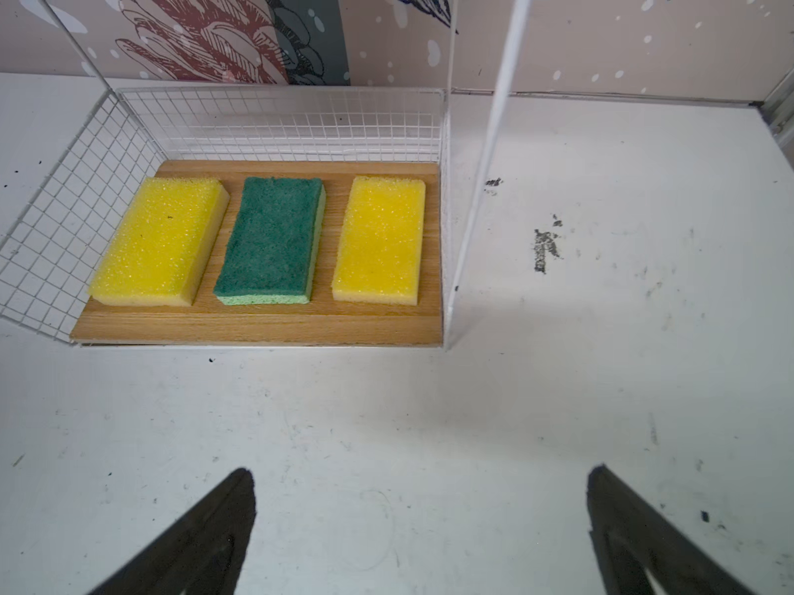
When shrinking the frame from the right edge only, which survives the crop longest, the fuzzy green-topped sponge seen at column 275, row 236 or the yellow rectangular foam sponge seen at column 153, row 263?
the yellow rectangular foam sponge
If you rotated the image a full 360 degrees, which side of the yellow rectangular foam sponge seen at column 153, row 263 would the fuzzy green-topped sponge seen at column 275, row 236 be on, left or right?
right
